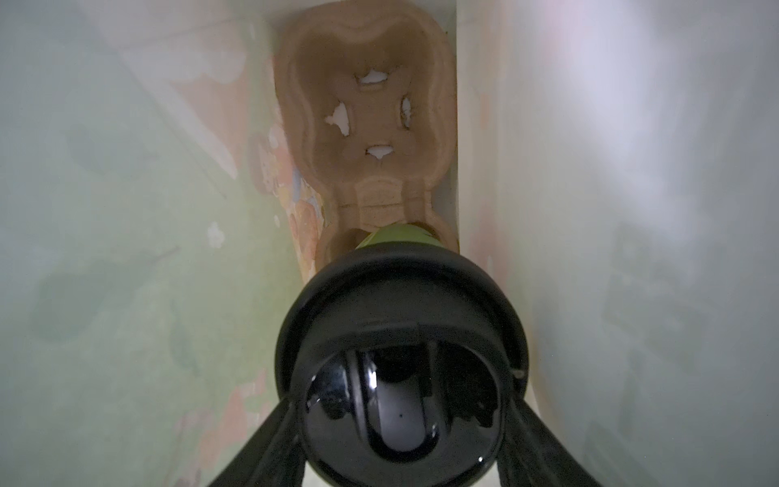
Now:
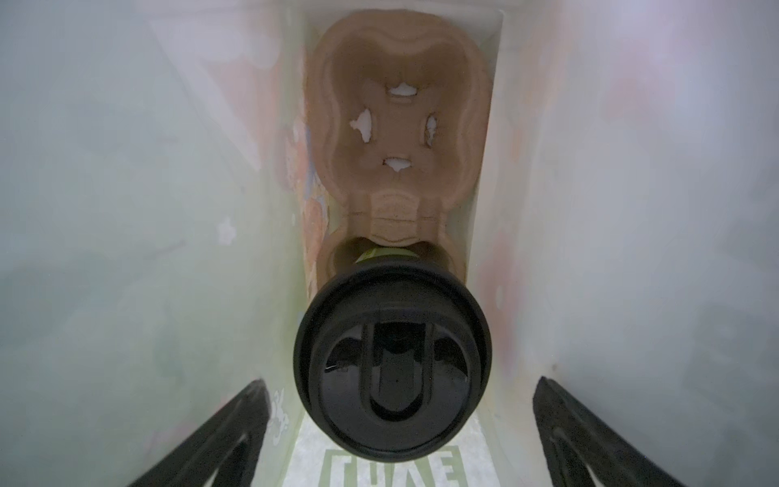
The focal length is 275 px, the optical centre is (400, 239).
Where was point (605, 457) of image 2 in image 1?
on the gripper
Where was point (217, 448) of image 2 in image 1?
on the gripper
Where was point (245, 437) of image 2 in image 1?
on the gripper
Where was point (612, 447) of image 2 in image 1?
on the gripper
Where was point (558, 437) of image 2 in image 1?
on the gripper
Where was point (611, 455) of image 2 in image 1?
on the gripper
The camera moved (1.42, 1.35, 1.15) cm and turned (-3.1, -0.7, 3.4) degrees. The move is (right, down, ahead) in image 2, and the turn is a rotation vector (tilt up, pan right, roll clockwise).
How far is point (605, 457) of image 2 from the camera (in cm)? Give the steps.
In image 1: it moves with the camera, so can't triangulate
Estimated depth ≈ 6.5 cm
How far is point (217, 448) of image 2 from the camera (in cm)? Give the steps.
In image 1: it moves with the camera, so can't triangulate
Estimated depth ≈ 6.3 cm
